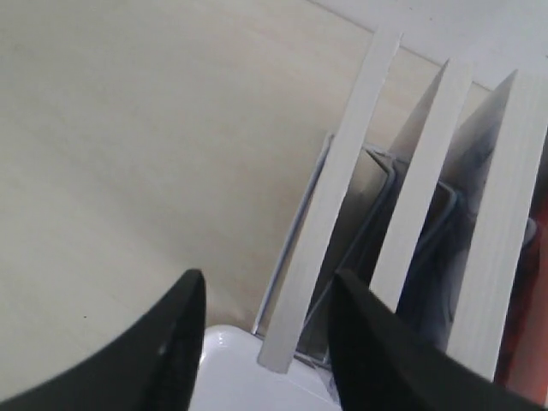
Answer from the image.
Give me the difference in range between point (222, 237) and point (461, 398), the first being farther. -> about 30.0 centimetres
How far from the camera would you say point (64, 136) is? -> about 38.1 centimetres
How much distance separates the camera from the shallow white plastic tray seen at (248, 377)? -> about 33.2 centimetres
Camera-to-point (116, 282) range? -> about 34.9 centimetres
